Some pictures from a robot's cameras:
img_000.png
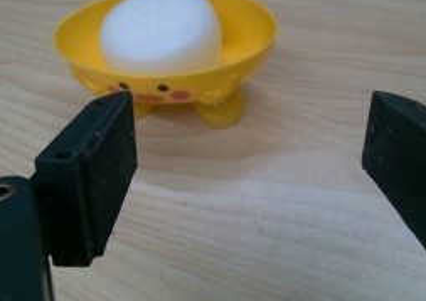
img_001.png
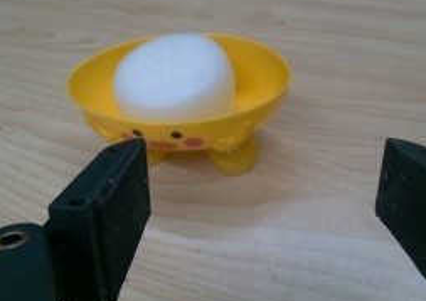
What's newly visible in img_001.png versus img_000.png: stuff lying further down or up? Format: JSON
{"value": "up"}
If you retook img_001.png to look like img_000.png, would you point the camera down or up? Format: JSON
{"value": "down"}
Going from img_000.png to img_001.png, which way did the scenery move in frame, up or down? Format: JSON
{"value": "down"}
